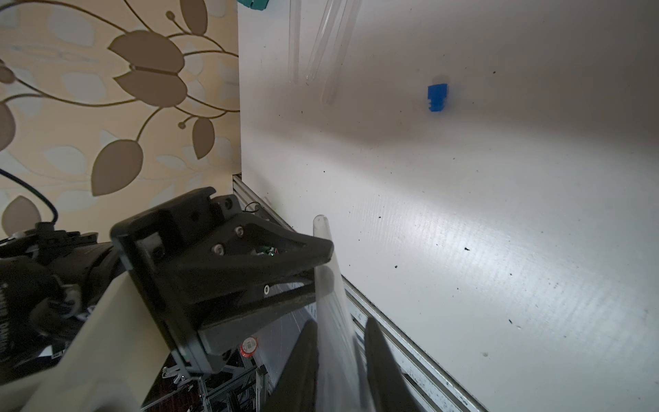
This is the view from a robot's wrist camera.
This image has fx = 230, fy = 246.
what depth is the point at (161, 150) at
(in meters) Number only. 0.616
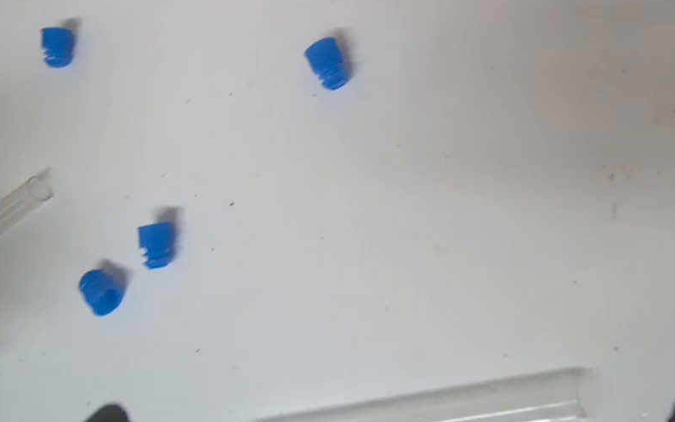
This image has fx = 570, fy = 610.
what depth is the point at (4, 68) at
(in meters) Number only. 0.379
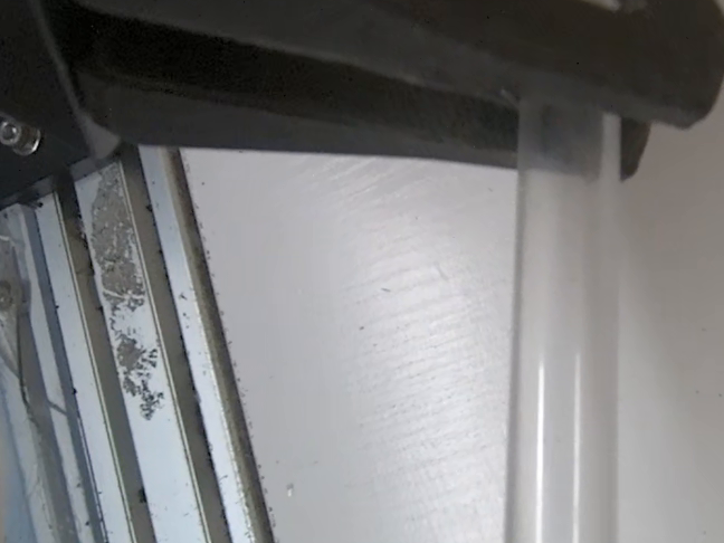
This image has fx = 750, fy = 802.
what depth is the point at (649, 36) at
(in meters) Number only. 0.098
